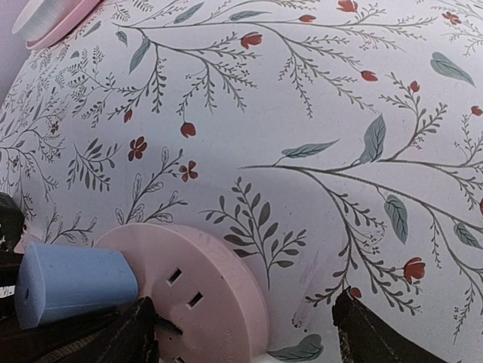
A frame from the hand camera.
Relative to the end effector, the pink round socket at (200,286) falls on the left.
